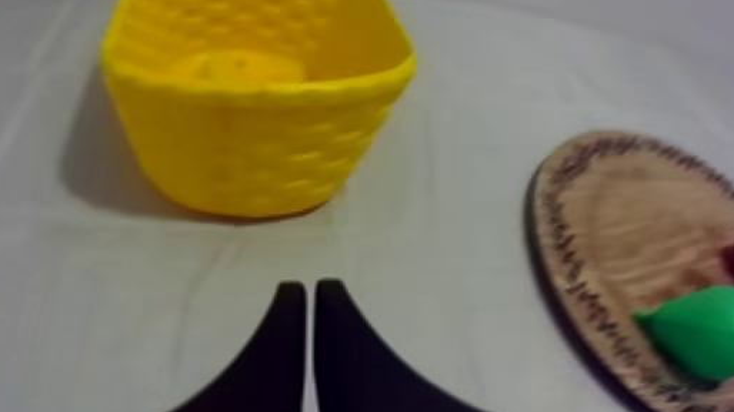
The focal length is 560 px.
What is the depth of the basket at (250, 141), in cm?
32.8
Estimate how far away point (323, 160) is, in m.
0.34
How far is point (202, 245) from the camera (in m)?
0.36
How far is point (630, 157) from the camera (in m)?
0.46
